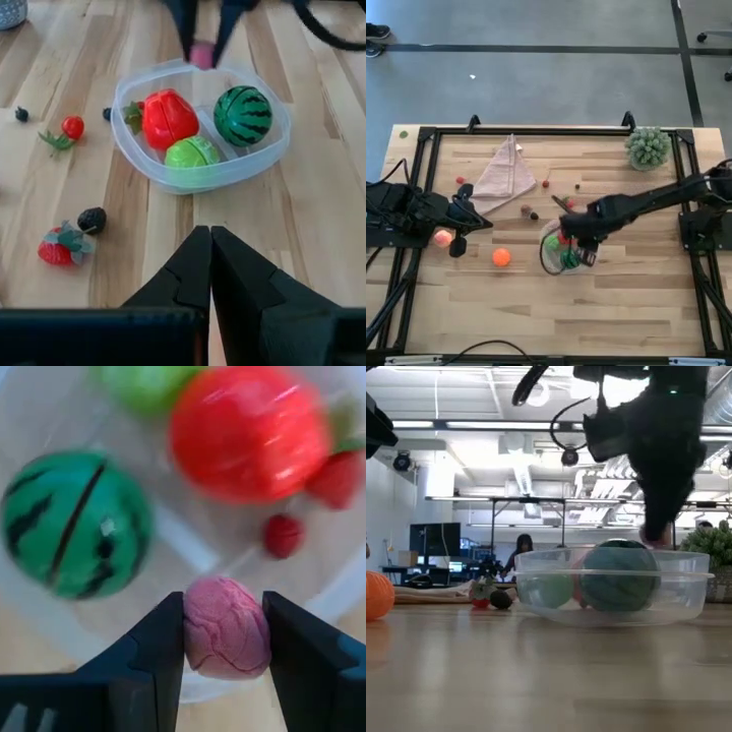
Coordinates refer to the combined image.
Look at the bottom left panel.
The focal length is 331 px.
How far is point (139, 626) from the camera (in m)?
0.080
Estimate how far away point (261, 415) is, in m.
0.114
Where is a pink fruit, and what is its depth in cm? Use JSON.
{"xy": [223, 627], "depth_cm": 8.9}
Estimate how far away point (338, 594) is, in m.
0.180
